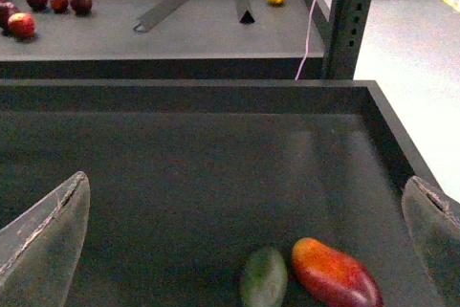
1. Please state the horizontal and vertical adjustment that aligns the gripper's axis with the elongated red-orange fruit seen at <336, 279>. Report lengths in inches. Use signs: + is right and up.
5.4, -13.6
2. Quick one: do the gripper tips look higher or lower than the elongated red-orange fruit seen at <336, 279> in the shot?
higher
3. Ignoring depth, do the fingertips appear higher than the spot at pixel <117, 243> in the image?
yes
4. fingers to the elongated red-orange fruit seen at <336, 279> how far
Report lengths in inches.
16.9
